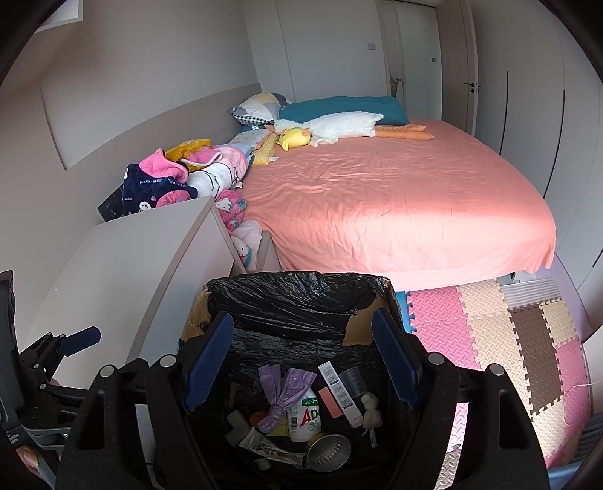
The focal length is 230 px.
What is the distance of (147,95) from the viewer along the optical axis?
670 mm

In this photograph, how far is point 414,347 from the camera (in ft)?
0.282

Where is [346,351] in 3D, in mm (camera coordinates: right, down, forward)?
(92, 208, 458)

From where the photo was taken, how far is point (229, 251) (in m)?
0.519

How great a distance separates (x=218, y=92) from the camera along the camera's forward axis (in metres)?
1.327

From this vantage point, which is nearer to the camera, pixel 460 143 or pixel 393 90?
pixel 460 143

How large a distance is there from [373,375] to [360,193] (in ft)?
2.280

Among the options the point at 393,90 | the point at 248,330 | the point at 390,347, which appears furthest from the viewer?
the point at 393,90

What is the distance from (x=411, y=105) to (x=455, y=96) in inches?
54.15

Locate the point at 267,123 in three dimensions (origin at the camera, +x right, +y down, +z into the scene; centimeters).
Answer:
(-28.5, -104.1, 162.1)

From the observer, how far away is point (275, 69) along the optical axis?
2.121 m

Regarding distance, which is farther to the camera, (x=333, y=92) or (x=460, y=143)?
(x=333, y=92)

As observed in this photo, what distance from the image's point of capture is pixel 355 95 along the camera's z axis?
234.3 cm

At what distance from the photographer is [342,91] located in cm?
230.8

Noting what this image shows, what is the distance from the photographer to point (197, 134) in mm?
1126

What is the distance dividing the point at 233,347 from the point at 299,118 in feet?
5.445

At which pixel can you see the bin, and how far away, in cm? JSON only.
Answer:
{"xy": [290, 298], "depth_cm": 38.2}

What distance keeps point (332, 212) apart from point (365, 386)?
0.608 meters

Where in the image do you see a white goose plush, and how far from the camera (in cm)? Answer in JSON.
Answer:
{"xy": [339, 126], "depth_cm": 135.5}
